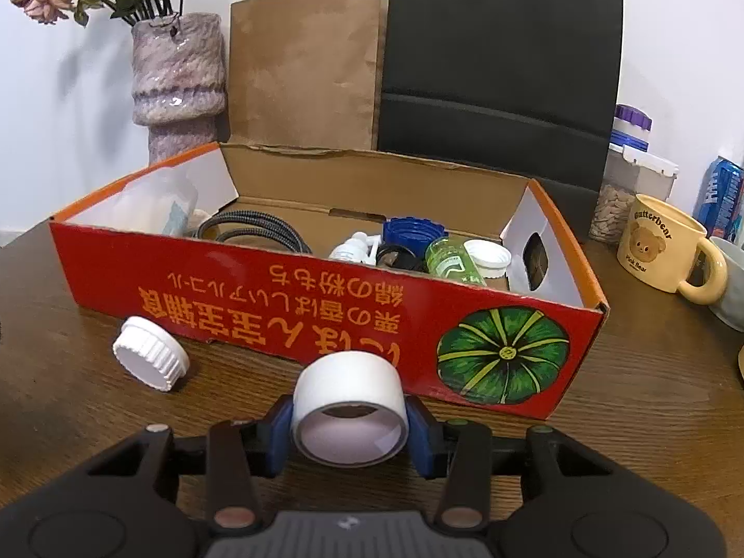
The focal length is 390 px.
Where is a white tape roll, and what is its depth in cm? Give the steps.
Pixel: (347, 386)
Endpoints: (293, 408), (405, 408)
Span in the image = 405 - 293 = 112 px
Real span ≈ 3.7 cm
Distance = focal length × real span / span in the image = 390 × 3.7 / 112 = 12.9 cm
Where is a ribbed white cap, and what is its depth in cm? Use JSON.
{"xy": [145, 349], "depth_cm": 15.9}
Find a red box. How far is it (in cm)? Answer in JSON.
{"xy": [497, 349], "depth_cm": 15.7}
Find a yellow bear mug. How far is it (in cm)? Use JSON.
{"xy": [662, 241], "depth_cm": 28.5}
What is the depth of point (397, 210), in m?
0.368
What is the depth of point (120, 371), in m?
0.189
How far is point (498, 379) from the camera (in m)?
0.166
